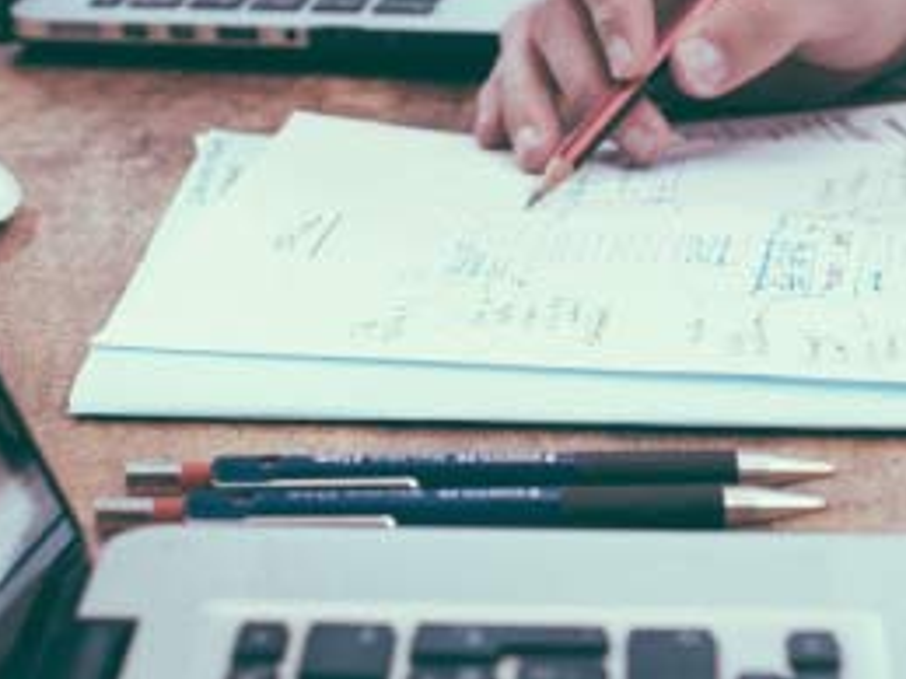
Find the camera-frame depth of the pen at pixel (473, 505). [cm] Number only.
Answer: 45.9
